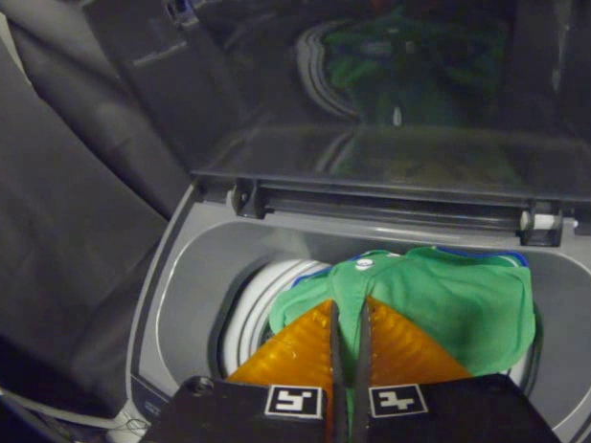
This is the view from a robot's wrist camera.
The lid hinges seen at <541, 224> is at a depth of 5.8 in.
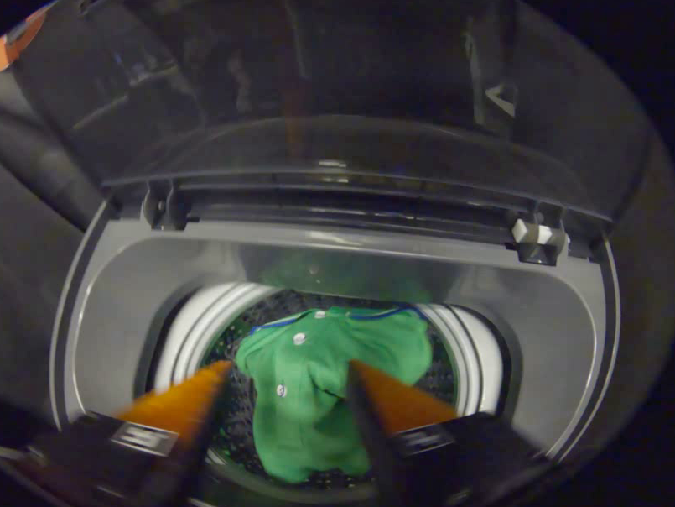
The spot at <449, 135> is at a depth of 4.6 in.
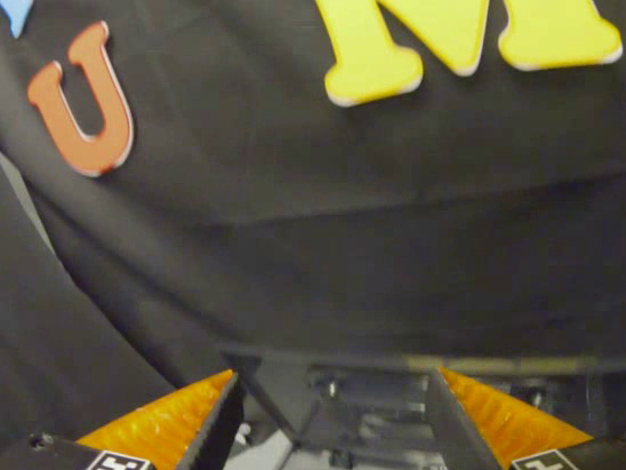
The booth wall seen at <398, 206> is at a depth of 19.9 in.
